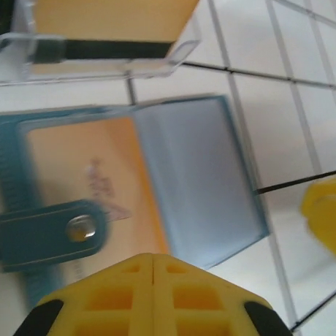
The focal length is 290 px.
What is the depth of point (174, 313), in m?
0.06
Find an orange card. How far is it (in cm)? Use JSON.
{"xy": [85, 169], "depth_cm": 13.5}
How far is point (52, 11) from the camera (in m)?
0.12
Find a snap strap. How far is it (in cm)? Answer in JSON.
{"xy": [49, 234], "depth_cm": 10.4}
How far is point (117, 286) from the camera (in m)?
0.07
